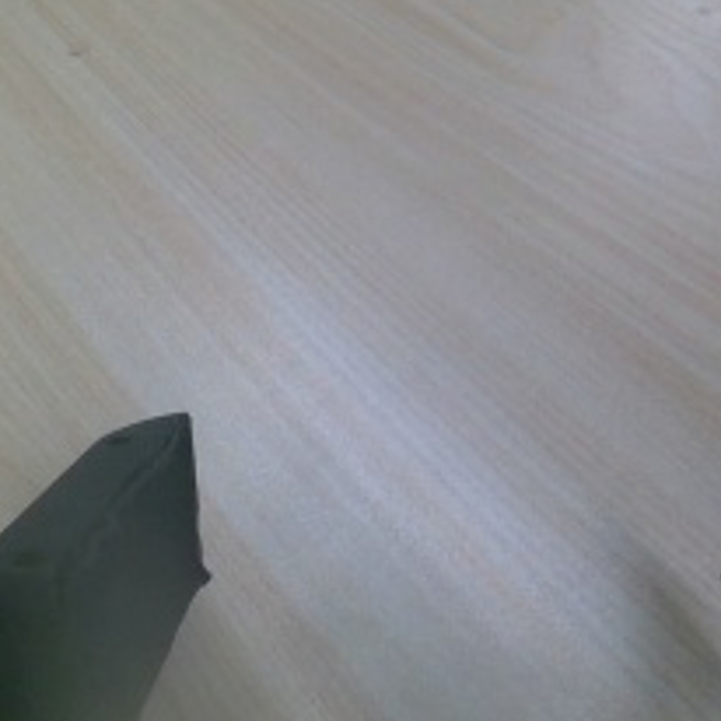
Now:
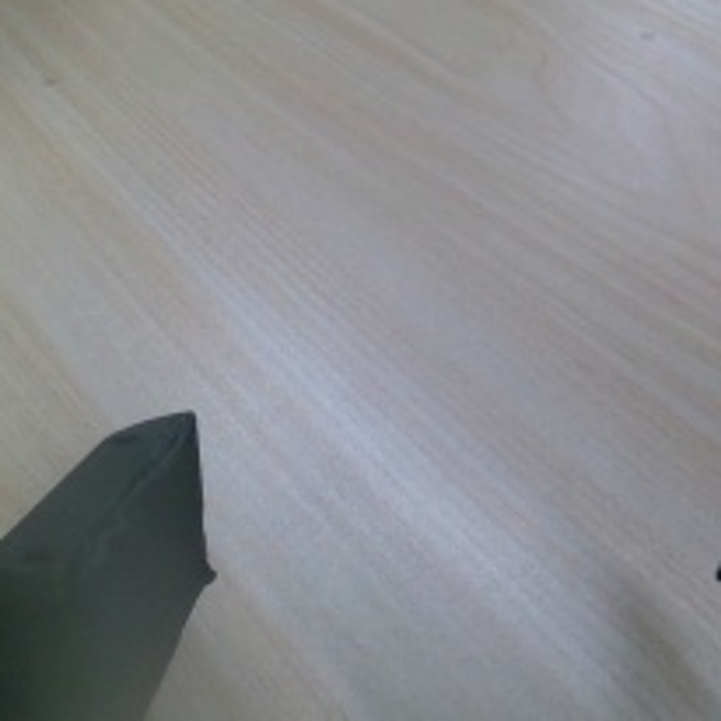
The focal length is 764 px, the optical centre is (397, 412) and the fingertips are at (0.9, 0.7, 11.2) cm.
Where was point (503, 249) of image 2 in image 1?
[556, 236]
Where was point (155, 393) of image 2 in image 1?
[190, 383]
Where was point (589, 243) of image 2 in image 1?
[647, 230]
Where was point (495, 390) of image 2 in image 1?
[550, 385]
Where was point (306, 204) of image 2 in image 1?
[347, 185]
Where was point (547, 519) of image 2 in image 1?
[599, 518]
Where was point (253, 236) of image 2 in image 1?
[292, 218]
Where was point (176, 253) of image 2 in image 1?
[211, 235]
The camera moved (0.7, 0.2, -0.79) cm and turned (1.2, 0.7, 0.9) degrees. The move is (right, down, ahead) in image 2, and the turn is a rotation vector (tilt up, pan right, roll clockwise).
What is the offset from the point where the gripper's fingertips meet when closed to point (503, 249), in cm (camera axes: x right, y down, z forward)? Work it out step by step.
Same point in image 1: (556, 236)
Lens distortion: small
Without the rotation = (556, 236) rotated by (-1.2, -0.7, -0.9) degrees = (543, 251)
Disparity in x = 543 - 503 = 40 px
Pixels from centre = 543 - 397 = 146 px
Depth = (focal length * move right - pixels from centre * move ahead) / disparity = (764 * 0.7 - 146 * (-0.79)) / 40 = (534.8 - (-115.34)) / 40 = 650.14 / 40 = 16.3 cm
Right of the camera = (x - centre x) * depth / focal length = (503 - 397) * 16.3 / 764 = 2.3 cm
Down from the camera = (y - centre y) * depth / focal length = (249 - 412) * 16.3 / 764 = -3.5 cm
Offset = (right, down, depth) - fingertips = (2.3, -3.5, 16.3) - (0.9, 0.7, 11.2) = (1.4, -4.2, 5.1) cm
Is that point where the fingertips would close? no
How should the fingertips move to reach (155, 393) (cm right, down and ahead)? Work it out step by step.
Same point in image 1: (190, 383)
Lens distortion: small
Without the rotation = (190, 383) rotated by (-1.2, -0.7, -0.9) degrees = (180, 402)
Disparity in x = 180 - 155 = 25 px
Pixels from centre = 180 - 397 = -217 px
Depth = (focal length * move right - pixels from centre * move ahead) / disparity = (764 * 0.7 - (-217) * (-0.79)) / 25 = (534.8 - 171.43) / 25 = 363.37 / 25 = 14.5 cm
Right of the camera = (x - centre x) * depth / focal length = (155 - 397) * 14.5 / 764 = -4.6 cm
Down from the camera = (y - centre y) * depth / focal length = (393 - 412) * 14.5 / 764 = -0.4 cm
Offset = (right, down, depth) - fingertips = (-4.6, -0.4, 14.5) - (0.9, 0.7, 11.2) = (-5.5, -1.1, 3.3) cm
Is that point where the fingertips would close? no
